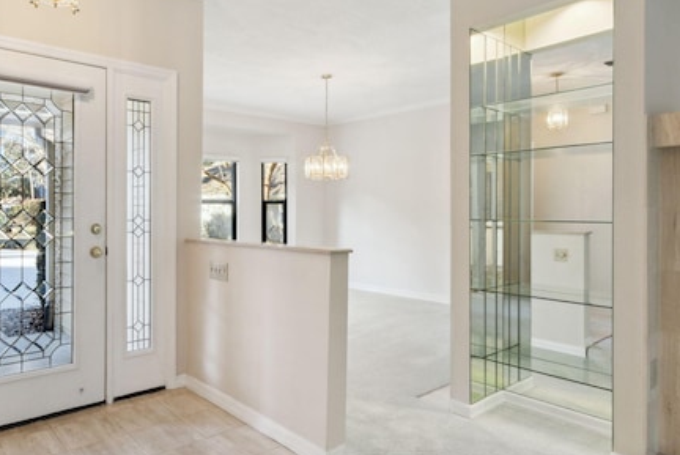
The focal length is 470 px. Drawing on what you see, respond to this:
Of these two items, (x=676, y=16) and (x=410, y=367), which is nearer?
(x=676, y=16)

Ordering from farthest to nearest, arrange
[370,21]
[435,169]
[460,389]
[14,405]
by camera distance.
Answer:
[435,169] → [370,21] → [460,389] → [14,405]

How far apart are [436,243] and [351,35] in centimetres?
366

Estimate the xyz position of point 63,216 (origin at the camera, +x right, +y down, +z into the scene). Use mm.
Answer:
(-1731, -68, 2781)

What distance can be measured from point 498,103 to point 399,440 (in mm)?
2184

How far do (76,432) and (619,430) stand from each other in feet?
9.73

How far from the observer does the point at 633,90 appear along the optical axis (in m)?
2.61

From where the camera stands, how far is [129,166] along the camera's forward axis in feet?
10.1

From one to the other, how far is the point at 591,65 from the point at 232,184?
6234 millimetres

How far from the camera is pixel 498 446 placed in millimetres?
2752

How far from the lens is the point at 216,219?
26.8 feet

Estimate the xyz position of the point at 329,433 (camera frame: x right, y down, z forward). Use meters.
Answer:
(-0.06, 1.03, 2.40)

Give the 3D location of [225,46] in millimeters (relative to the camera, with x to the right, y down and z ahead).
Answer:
(-1119, -1760, 4481)

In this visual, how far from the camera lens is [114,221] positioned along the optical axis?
2.98 meters

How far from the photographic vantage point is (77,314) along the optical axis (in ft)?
9.28

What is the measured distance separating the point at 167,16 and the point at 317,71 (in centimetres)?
240

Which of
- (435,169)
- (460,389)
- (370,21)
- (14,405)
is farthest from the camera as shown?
(435,169)

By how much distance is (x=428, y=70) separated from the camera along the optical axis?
5.46 meters

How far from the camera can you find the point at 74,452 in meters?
2.37

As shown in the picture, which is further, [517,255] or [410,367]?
[410,367]

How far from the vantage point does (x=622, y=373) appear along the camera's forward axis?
2.67 meters

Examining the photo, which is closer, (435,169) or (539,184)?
(539,184)

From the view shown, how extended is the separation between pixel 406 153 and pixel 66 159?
5420mm
